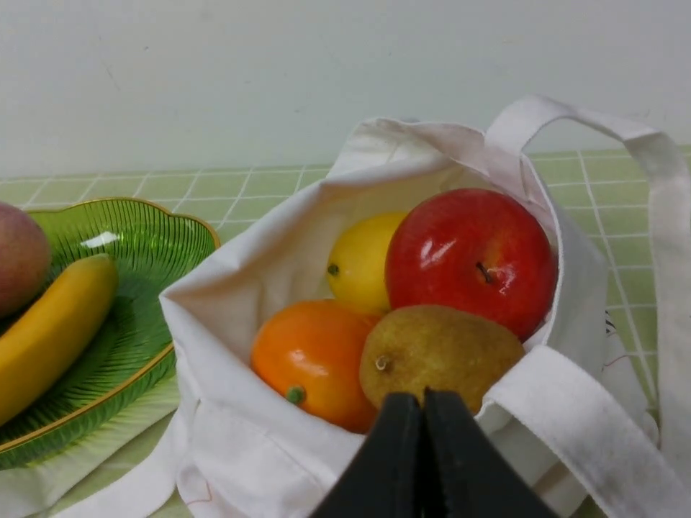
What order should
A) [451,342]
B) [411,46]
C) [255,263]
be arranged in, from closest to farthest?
[451,342], [255,263], [411,46]

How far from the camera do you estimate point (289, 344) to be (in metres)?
0.26

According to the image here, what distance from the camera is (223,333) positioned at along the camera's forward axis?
0.951 ft

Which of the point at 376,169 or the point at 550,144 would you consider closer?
the point at 376,169

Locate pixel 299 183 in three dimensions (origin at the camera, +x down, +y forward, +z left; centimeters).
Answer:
(-6.2, 54.3, 3.8)

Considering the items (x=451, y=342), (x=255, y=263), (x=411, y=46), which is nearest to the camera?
(x=451, y=342)

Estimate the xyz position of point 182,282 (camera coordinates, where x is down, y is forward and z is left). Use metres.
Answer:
(0.010, 0.292, 0.071)

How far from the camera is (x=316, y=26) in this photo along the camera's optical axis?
19.19 inches

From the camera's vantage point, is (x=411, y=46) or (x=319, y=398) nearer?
(x=319, y=398)

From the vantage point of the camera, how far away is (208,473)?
0.26m

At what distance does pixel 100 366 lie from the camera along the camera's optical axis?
38.4 cm

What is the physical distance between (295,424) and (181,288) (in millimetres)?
88

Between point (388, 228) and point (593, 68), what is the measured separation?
0.26 metres

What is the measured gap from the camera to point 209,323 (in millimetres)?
289

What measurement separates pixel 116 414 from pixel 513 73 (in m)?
0.36

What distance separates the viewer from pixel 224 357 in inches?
10.35

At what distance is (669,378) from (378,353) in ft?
0.57

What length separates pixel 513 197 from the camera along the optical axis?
30.1 centimetres

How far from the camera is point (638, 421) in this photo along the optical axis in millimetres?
101

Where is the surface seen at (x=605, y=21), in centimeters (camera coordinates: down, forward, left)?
(-17.0, 46.0, -18.6)

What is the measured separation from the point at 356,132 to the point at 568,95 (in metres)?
0.23

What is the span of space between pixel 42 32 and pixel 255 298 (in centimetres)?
33.7

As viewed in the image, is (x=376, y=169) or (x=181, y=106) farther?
(x=181, y=106)
